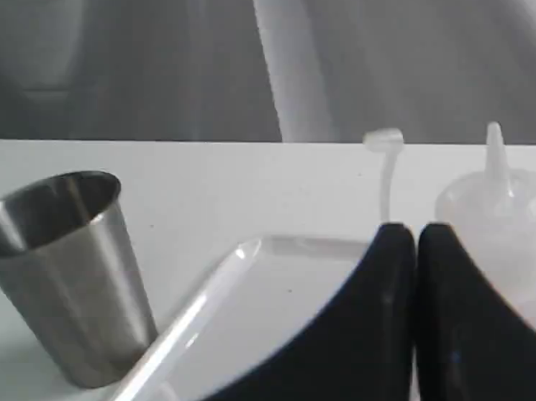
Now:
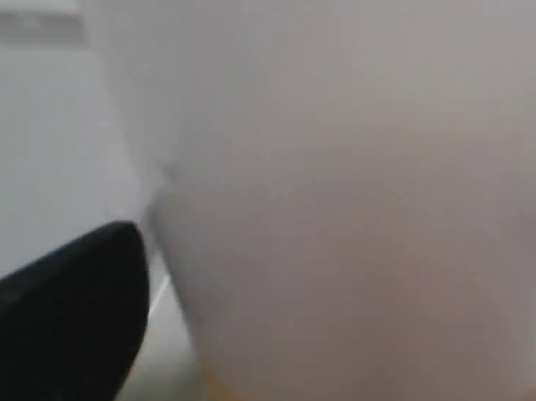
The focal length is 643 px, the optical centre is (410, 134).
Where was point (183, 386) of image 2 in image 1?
out of view
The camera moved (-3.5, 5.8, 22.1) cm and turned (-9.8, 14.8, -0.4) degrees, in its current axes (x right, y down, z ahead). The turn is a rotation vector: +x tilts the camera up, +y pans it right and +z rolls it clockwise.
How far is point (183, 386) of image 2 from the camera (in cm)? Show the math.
In image 1: out of view, so can't triangulate
Estimated depth ≈ 16.0 cm
